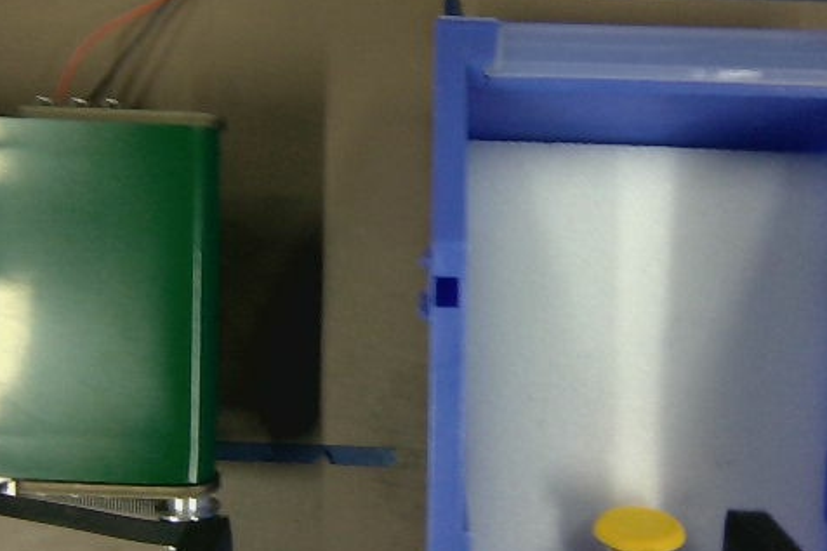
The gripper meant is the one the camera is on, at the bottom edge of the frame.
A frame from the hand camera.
**Question:** In the eye-in-hand camera, how far vertically is the yellow button from the gripper's approach line in cm?
**Answer:** Down by 9.2 cm.

**Question:** Looking down from my wrist, is the yellow button off to my left?
**Answer:** No.

